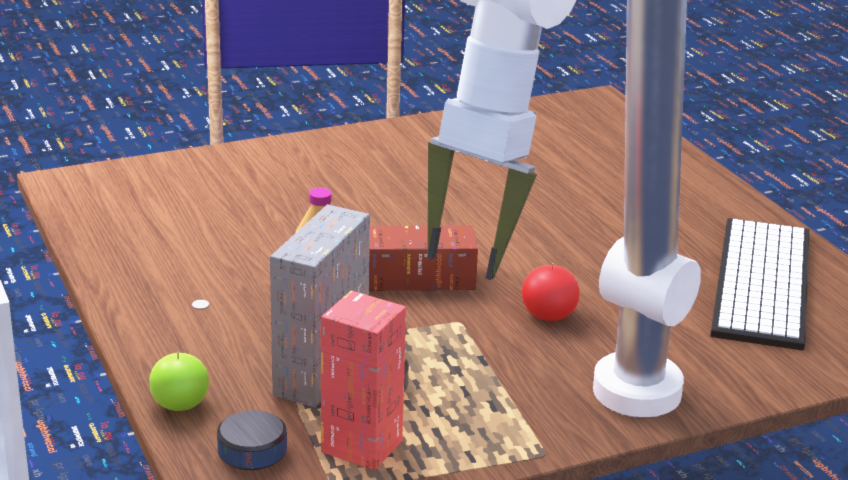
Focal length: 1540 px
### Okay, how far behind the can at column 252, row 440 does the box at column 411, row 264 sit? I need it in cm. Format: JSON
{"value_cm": 38}

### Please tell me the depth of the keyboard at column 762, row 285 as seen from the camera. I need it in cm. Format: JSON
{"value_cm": 228}

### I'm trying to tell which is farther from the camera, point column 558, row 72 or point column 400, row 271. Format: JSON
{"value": "point column 558, row 72"}

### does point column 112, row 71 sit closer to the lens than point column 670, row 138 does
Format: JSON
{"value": false}

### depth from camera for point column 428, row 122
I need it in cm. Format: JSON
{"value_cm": 281}

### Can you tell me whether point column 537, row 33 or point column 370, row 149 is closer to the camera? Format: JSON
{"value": "point column 537, row 33"}

